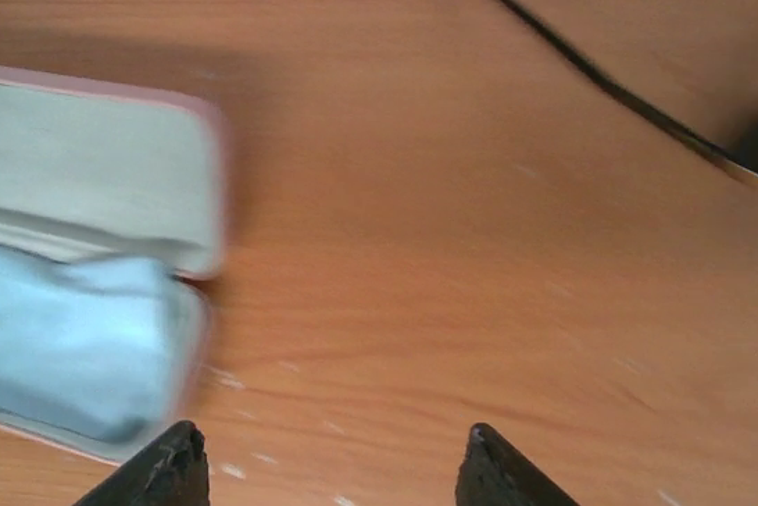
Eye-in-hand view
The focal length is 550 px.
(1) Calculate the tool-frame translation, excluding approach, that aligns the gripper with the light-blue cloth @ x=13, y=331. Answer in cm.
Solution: 12.6 centimeters to the left, 5.0 centimeters down
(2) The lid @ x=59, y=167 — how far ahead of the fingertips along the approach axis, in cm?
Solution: 14.2 centimeters
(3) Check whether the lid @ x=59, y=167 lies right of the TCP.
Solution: No
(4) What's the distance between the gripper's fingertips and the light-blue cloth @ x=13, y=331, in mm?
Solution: 170 millimeters
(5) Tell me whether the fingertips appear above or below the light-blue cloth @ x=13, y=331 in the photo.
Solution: Below
